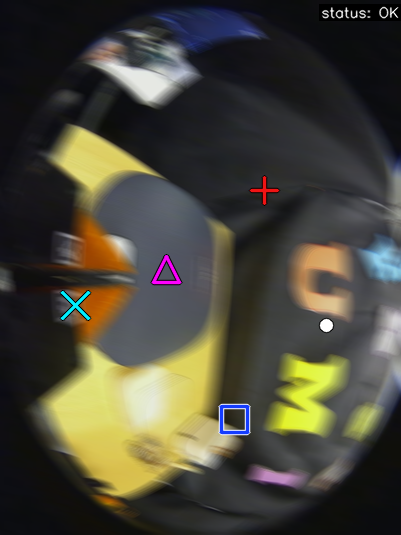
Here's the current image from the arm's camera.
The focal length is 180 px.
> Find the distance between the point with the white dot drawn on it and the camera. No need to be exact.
18 in
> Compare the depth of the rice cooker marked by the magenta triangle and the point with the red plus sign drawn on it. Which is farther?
the point with the red plus sign drawn on it
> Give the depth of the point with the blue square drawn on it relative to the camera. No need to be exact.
21 in
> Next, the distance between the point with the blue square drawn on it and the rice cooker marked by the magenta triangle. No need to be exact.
29 in
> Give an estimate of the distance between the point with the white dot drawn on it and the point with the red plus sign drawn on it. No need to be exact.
26 in
